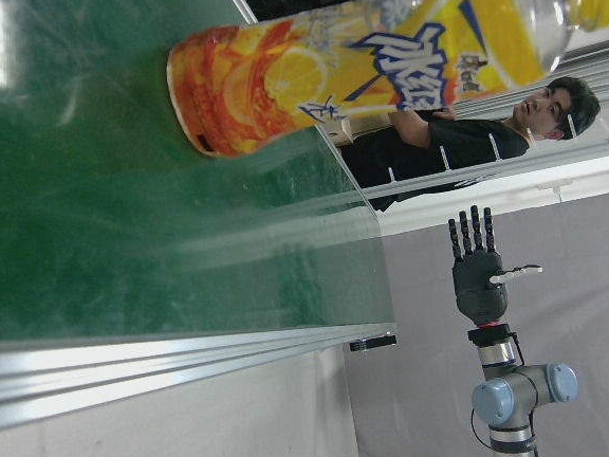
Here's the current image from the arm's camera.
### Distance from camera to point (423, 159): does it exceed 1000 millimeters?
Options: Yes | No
Yes

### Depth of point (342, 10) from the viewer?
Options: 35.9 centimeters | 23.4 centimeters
23.4 centimeters

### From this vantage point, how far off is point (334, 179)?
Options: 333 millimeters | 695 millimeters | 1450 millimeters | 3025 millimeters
695 millimeters

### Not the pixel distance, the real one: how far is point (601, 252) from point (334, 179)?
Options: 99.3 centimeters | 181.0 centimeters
99.3 centimeters

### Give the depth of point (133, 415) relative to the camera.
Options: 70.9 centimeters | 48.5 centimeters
48.5 centimeters

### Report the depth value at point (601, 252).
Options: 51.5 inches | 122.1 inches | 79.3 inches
51.5 inches

